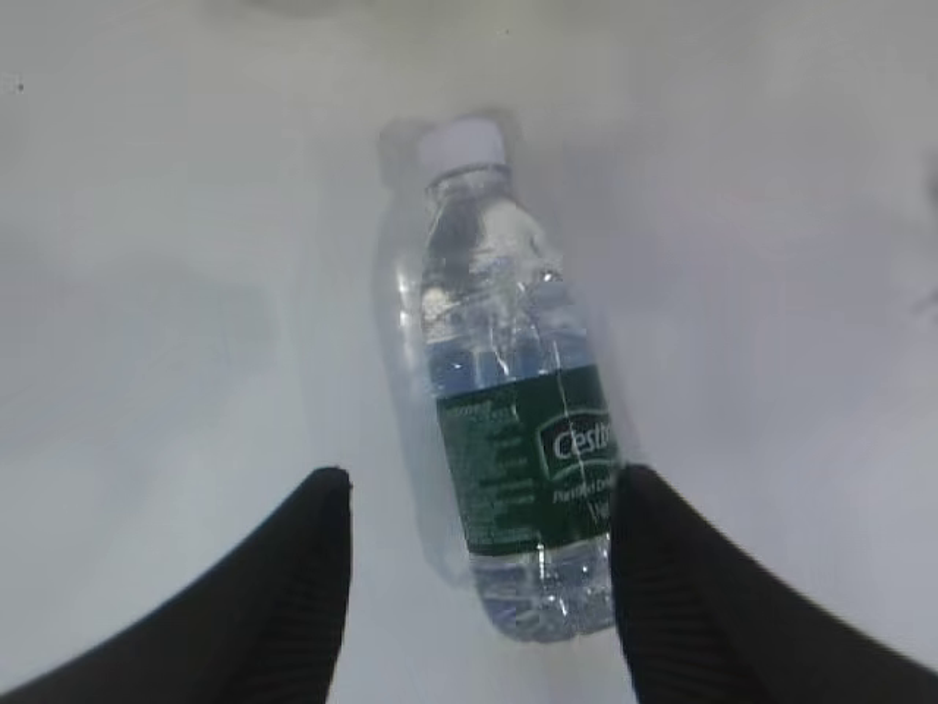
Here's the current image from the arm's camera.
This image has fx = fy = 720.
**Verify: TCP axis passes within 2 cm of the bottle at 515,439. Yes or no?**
no

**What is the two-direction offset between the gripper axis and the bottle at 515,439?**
right by 1.2 cm, down by 4.3 cm

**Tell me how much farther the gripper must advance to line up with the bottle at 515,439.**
10.1 cm

